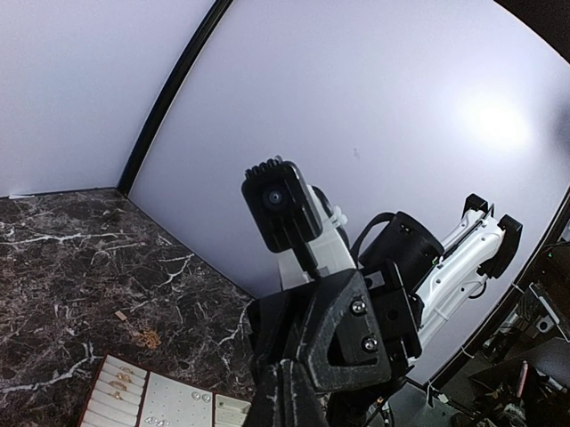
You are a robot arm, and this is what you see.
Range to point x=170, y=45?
It's 0.655 meters away.
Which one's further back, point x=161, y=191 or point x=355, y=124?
That would be point x=161, y=191.
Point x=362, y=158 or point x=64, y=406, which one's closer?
Should be point x=64, y=406.
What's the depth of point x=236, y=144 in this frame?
I'd estimate 0.730 meters.
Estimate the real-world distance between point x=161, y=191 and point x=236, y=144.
approx 0.257 meters
